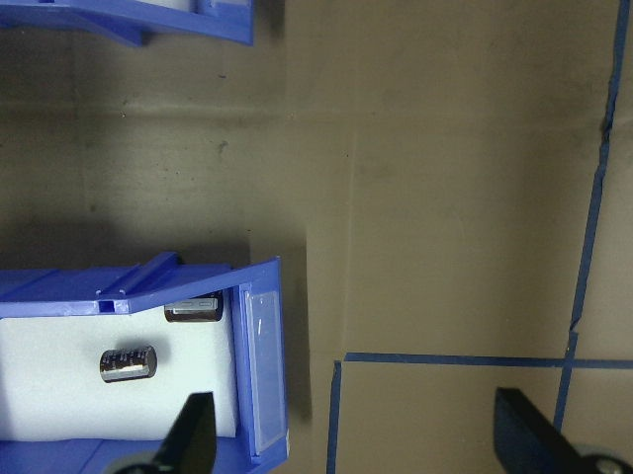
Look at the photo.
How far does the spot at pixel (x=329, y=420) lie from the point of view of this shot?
approx. 48.7 cm
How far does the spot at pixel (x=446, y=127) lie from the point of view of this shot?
approx. 42.3 cm
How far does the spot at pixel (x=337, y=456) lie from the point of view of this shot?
approx. 49.7 cm
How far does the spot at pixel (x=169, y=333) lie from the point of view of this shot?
approx. 43.5 cm
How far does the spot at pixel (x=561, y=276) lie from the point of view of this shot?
approx. 45.3 cm
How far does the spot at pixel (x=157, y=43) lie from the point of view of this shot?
approx. 40.6 cm
